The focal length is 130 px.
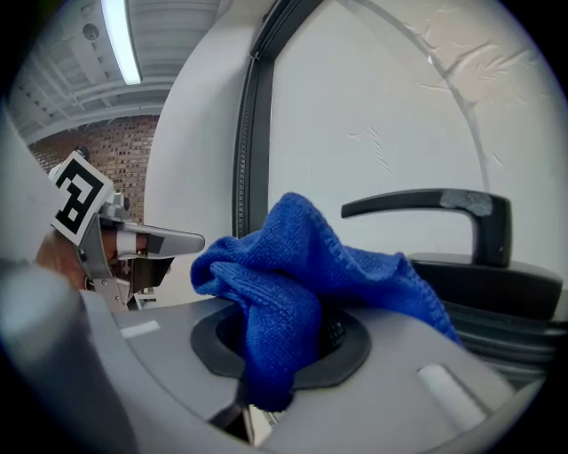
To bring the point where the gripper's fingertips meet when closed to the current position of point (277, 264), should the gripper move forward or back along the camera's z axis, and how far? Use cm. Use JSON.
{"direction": "back", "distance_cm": 3.8}

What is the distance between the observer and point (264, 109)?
36.0cm

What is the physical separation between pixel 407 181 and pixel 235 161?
0.414 metres

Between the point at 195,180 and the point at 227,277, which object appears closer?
the point at 227,277

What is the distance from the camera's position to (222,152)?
397 mm

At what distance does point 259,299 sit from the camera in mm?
62

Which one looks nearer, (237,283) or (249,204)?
(237,283)

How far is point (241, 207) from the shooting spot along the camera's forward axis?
0.358m

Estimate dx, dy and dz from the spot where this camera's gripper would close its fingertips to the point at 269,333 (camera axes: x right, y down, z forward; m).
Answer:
(-0.001, 0.003, -0.049)

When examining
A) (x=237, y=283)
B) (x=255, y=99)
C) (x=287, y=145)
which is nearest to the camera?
(x=237, y=283)

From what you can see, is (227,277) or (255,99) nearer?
(227,277)

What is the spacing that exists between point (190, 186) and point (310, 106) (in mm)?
391

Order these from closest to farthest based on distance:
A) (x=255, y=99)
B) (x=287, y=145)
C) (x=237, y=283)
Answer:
(x=237, y=283) < (x=287, y=145) < (x=255, y=99)

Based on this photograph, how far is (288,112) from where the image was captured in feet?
0.891

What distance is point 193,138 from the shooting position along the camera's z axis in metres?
0.349

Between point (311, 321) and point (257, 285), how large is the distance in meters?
0.038

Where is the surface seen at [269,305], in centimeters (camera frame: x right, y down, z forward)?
(-0.8, 4.1, 6.1)

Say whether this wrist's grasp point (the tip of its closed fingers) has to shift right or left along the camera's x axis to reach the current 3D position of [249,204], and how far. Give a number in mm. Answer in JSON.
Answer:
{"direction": "left", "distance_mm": 91}

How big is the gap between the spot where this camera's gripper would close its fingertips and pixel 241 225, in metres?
0.284

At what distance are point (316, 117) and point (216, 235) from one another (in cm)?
41.3

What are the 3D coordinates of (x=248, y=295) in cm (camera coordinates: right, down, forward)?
(-1.9, 3.7, 6.4)

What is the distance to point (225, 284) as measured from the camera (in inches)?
2.83

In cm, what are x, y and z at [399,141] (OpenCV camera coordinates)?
(13.0, -9.4, 11.0)

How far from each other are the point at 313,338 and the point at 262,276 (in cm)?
5.3

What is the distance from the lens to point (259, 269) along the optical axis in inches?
2.80

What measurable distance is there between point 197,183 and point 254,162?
0.194m

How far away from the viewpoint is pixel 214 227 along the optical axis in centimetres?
40.1
